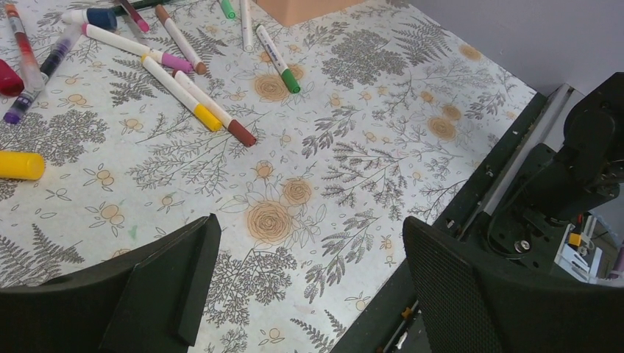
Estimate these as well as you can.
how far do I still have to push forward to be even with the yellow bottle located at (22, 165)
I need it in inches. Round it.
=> about 3 inches
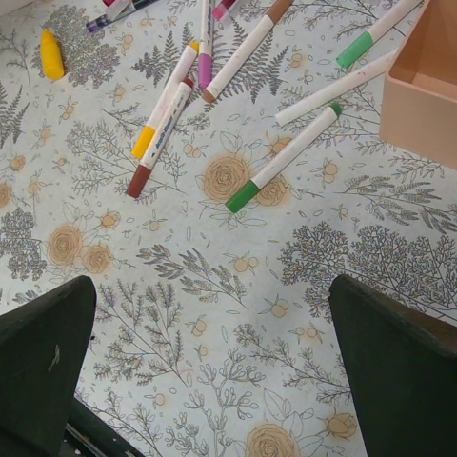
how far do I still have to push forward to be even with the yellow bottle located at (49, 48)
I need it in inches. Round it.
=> about 14 inches
